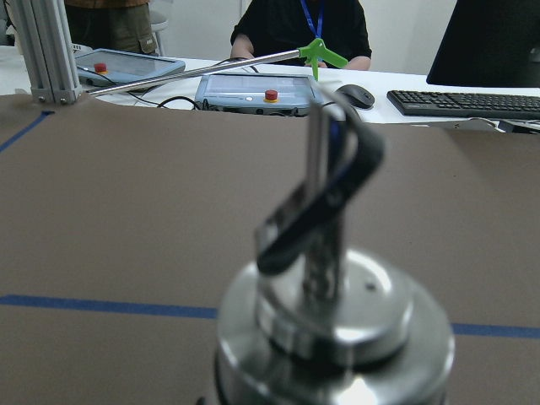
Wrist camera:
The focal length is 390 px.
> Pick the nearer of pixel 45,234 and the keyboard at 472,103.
pixel 45,234
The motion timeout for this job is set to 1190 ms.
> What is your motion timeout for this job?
1190 ms
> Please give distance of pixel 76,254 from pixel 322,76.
about 97.8 centimeters
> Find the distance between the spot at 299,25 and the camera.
about 153.5 centimeters
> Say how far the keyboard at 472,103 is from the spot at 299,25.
about 80.5 centimeters
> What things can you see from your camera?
I can see a blurry metal part up close, a brown surface with blue stripes, a metal rod with a green piece at its end, a keyboard, a mouse, part of a black screen, two blue-grey devices with red buttons, and parts of two people.
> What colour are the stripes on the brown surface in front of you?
The stripes on the brown surface are blue.
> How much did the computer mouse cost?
I can't tell what the mouse cost from this photo.
